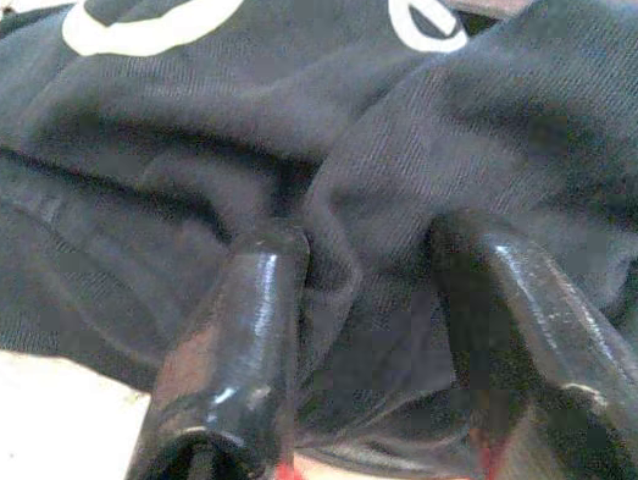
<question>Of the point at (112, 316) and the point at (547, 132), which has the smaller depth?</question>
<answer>The point at (547, 132)</answer>
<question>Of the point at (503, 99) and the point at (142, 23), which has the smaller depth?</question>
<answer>The point at (503, 99)</answer>
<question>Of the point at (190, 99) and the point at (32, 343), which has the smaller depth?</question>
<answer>The point at (190, 99)</answer>
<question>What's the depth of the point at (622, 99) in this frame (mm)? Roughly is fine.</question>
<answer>About 91 mm</answer>
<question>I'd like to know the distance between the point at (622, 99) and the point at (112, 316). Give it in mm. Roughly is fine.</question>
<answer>About 118 mm</answer>
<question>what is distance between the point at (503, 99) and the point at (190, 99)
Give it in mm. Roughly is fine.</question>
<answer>About 63 mm</answer>
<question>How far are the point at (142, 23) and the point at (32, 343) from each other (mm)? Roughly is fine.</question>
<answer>About 92 mm</answer>
